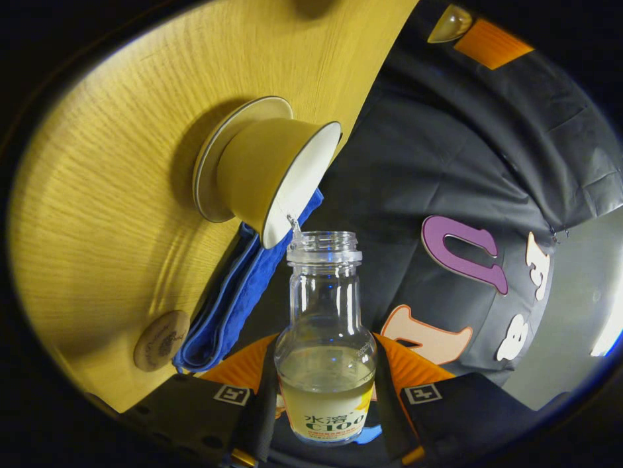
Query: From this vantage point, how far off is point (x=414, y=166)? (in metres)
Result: 0.481 m.
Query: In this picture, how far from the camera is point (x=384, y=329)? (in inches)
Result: 18.1 in.
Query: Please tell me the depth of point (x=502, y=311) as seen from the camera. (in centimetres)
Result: 45.2 cm.
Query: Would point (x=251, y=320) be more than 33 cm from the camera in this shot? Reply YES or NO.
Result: YES.
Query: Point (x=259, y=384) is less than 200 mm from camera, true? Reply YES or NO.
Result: YES.
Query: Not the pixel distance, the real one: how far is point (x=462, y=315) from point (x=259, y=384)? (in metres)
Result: 0.643 m.
